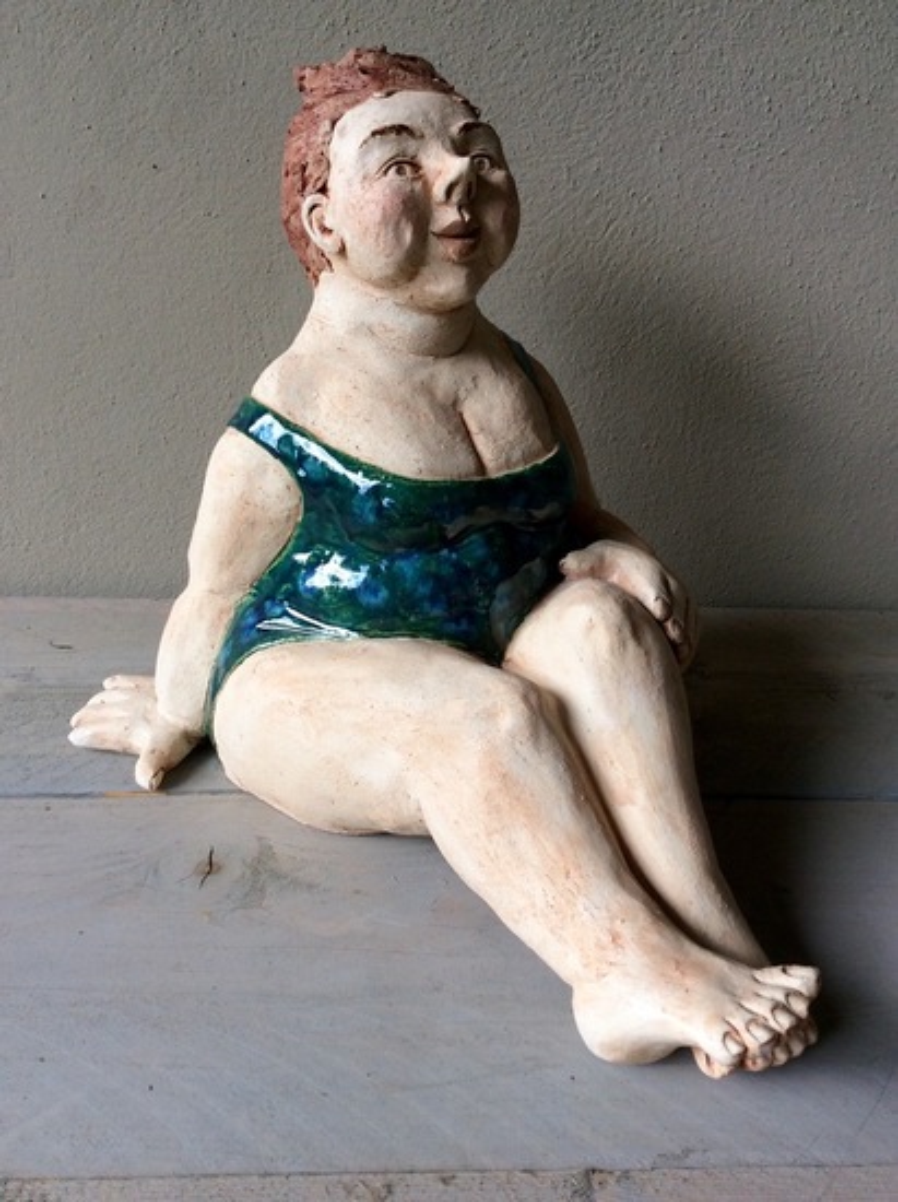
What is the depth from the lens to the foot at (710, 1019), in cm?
39.7
